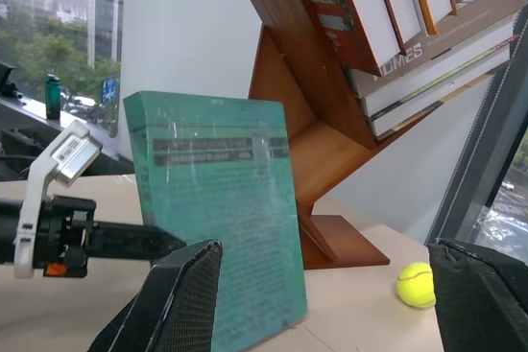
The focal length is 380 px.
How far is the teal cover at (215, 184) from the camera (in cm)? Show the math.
True span: about 23.8 cm
Edges: (201, 95), (243, 349)
Span in pixels = sqrt((243 - 201)^2 + (349 - 95)^2) = 257 px
Depth = focal length * true span / span in pixels = 380 * 23.8 / 257 = 35.2 cm
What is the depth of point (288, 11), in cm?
43.0
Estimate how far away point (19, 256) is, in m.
0.252
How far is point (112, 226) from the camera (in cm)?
28.5
